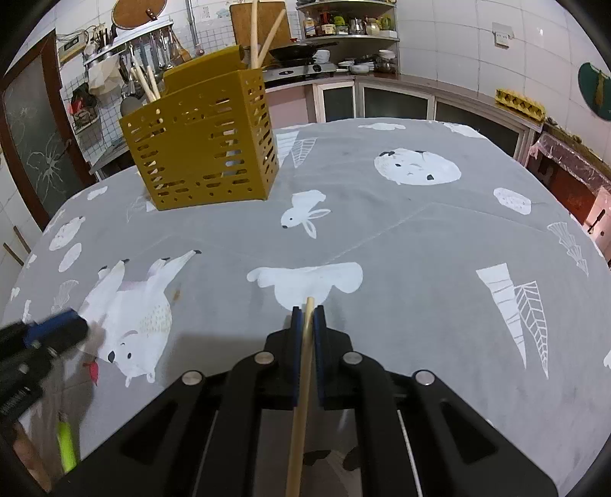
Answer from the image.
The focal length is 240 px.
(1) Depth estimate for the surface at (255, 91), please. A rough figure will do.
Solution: 18 centimetres
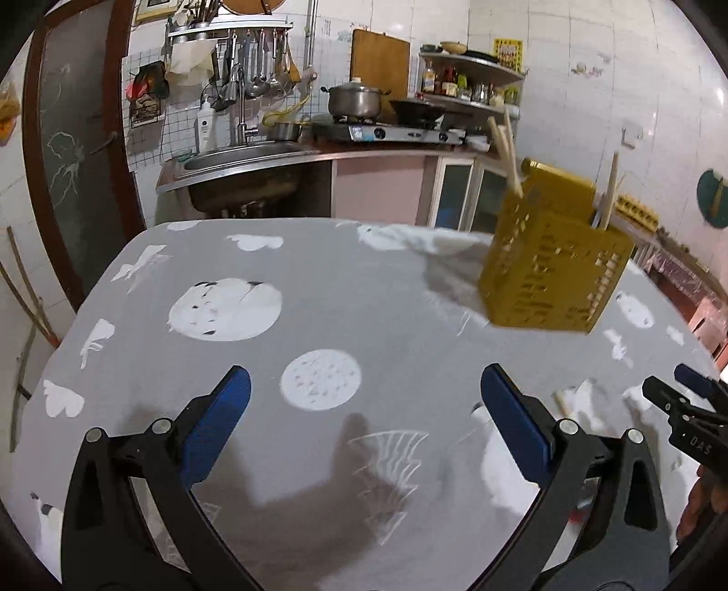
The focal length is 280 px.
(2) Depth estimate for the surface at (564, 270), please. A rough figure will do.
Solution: 22 centimetres
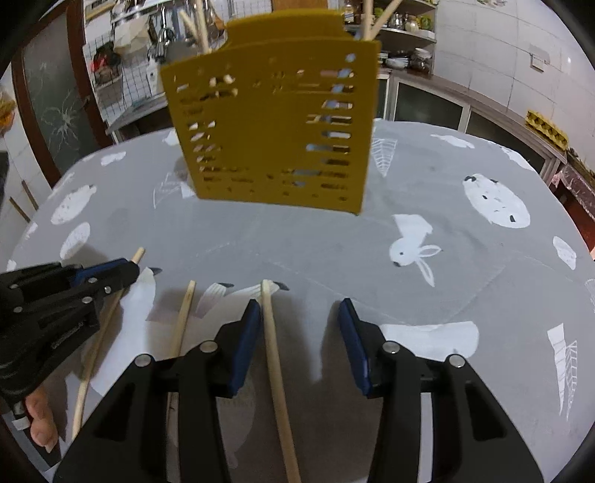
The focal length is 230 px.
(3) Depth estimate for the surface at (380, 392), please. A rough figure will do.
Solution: 6 centimetres
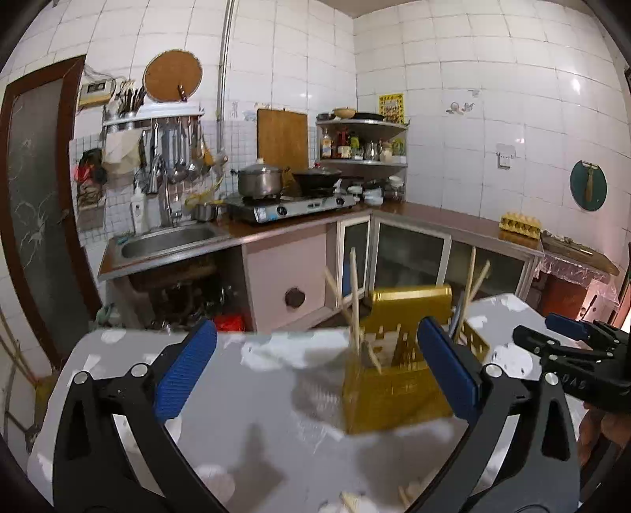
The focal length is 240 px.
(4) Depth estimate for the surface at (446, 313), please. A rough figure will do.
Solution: 27 centimetres
